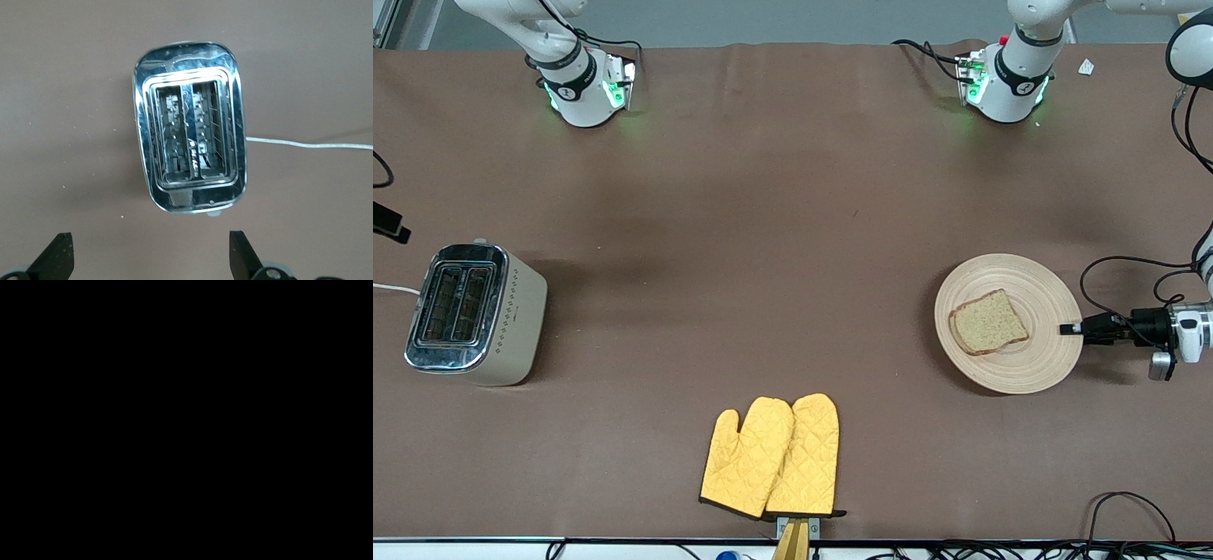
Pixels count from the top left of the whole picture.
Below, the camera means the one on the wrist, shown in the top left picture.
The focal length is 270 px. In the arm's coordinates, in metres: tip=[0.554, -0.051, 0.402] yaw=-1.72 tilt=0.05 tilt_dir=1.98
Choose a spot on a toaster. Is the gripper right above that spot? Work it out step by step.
Toaster: at (189, 155)
Spot straight below the gripper: (166, 157)
Gap right in the image ≈ 0.034 m
Gap up in the image ≈ 0.004 m
Image right, in the arm's axes = (cos(yaw), sin(yaw)) = (cos(-1.72), sin(-1.72)) = (-0.149, -0.989)
Image up, in the arm's axes = (-sin(yaw), cos(yaw)) = (0.989, -0.149)
Move = gap right * image right + gap up * image up = 0.034 * (-0.149, -0.989) + 0.004 * (0.989, -0.149) = (-0.001, -0.034) m
New position = tip + move = (0.554, -0.051) + (-0.001, -0.034) = (0.553, -0.085) m
Distance to move = sqrt((-0.001)^2 + (-0.034)^2) = 0.034 m
Lined up (within 0.02 m)? 0.034 >= 0.02, so no
